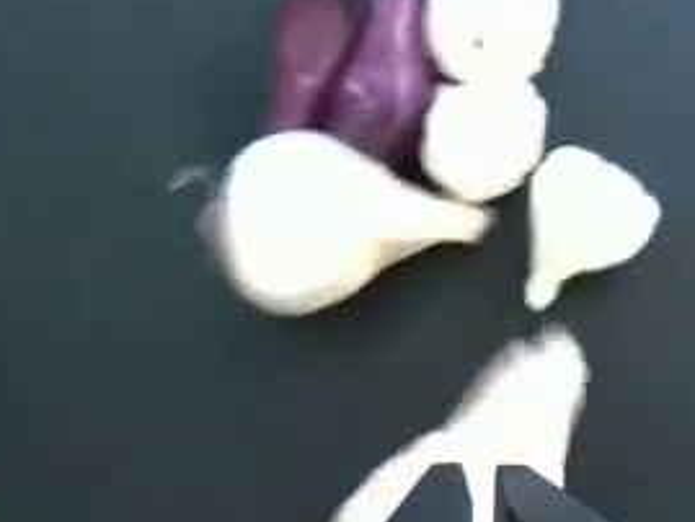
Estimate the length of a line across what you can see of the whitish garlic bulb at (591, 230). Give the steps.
True size ≈ 3.2 cm
Edge pixels: (531, 227), (652, 233)
Size in pixels = sqrt((652 - 531)^2 + (233 - 227)^2) = 121 px
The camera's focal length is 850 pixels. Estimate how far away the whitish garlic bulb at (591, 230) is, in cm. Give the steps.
Depth = focal length * true size / size in pixels = 850 * 3.2 / 121 = 22.5 cm
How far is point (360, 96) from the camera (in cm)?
22.8
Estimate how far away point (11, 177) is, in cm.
26.6
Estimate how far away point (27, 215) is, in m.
0.264
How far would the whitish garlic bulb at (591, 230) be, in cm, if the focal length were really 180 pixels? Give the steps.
Depth = focal length * true size / size in pixels = 180 * 3.2 / 121 = 4.8 cm
